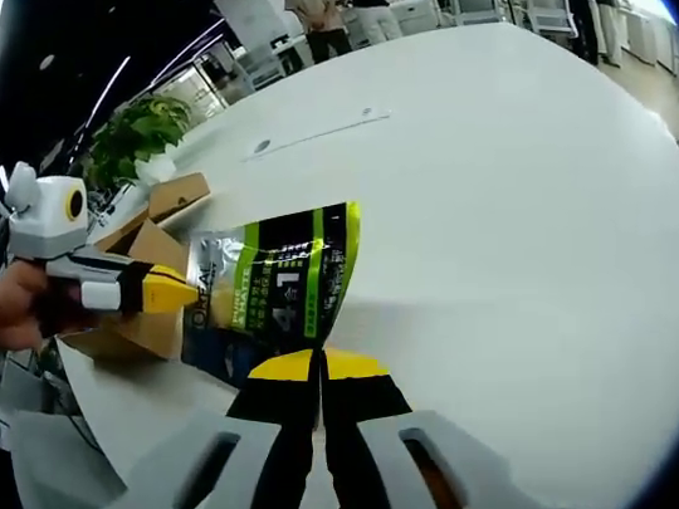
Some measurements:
**Question:** Of the two, the potted plant at (x=135, y=132) and the pouch at (x=279, y=283), which is closest to the camera?
**Answer:** The pouch.

**Question:** In this picture, how far from the camera is the table at (x=518, y=189) (centimetres)?
**Answer:** 18.8 cm.

**Question:** So which is further, the box at (x=147, y=251) or the spot at pixel (x=112, y=240)?
**Answer:** The spot at pixel (x=112, y=240).

**Question:** Can you tell how far the spot at pixel (x=180, y=316) is from the camera (centimetres)?
**Answer:** 27.1 cm.

